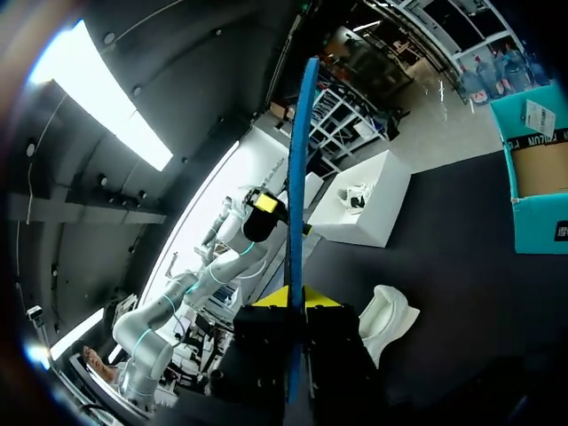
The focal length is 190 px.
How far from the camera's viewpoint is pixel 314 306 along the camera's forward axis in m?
0.09

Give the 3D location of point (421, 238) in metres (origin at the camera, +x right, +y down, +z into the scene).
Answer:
(0.332, 0.053, 0.421)

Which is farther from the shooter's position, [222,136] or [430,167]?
[222,136]

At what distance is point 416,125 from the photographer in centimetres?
219.6

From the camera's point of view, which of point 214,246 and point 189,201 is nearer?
point 214,246

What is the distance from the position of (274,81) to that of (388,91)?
2979mm

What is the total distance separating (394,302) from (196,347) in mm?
5047

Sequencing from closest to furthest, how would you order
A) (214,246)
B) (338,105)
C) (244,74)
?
1. (214,246)
2. (338,105)
3. (244,74)

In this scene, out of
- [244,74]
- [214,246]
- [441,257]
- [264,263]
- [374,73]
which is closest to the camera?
[441,257]

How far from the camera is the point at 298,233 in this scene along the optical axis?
0.307 ft

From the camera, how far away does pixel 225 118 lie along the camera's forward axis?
14.221ft

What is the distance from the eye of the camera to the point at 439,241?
0.36 m

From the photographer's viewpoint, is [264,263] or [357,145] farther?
[357,145]

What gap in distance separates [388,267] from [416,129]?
2.72 m

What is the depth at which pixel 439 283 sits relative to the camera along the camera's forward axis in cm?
29.8

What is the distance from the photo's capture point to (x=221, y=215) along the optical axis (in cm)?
159.7

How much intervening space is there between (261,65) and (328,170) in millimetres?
2862

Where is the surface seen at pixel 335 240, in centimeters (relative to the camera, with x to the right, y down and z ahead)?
(16.5, 9.9, 80.5)

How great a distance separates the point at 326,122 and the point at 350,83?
1344 millimetres

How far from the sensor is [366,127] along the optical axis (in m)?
3.00

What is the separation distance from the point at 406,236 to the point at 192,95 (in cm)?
381.5

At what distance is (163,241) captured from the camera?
3.85 metres

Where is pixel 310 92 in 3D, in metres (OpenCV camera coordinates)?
(0.006, -0.063, 0.078)
